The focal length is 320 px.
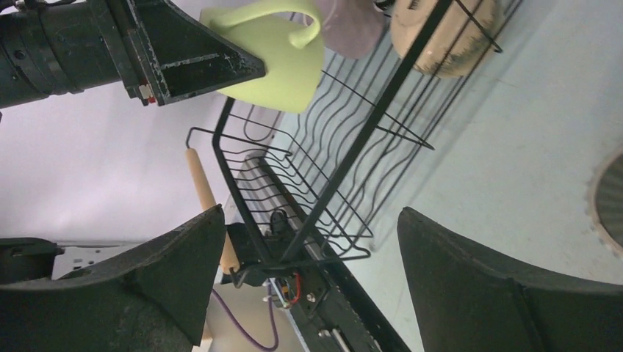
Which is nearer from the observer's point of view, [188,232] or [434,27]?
[188,232]

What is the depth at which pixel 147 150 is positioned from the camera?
25.84 inches

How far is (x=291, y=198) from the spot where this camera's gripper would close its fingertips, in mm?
466

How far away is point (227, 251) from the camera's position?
1.445 feet

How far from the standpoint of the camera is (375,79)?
1.580ft

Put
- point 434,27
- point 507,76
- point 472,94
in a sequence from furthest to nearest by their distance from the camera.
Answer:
point 472,94 → point 507,76 → point 434,27

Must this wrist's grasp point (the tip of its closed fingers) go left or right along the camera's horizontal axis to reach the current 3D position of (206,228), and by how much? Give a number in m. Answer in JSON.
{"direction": "left", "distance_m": 0.040}

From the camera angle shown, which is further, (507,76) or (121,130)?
(121,130)

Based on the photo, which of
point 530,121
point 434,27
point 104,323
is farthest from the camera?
point 530,121

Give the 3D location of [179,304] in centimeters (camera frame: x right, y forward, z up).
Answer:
(-4.2, 9.8, -4.0)

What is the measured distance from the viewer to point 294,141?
62.5 centimetres

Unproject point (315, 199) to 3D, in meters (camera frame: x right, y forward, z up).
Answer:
(0.002, 0.546, -0.039)

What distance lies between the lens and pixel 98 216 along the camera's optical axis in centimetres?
68.3

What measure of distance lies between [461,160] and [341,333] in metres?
0.29

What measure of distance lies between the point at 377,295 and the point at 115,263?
0.39 meters

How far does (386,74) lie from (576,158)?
0.854 feet

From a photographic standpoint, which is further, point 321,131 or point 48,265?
point 321,131

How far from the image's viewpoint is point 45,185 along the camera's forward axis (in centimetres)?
60.0

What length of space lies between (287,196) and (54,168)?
1.450ft

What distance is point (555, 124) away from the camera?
0.968ft

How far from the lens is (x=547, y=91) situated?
0.997ft

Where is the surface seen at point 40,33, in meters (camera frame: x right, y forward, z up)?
(-0.175, 0.201, 0.092)

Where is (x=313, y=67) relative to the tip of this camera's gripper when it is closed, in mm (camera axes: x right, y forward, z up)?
(1, 117, 109)

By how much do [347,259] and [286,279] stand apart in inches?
6.17

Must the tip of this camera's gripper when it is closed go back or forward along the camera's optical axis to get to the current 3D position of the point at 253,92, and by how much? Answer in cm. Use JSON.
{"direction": "forward", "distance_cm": 11.4}

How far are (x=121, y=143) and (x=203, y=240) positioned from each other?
2.018 ft

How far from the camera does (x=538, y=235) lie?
0.29 m
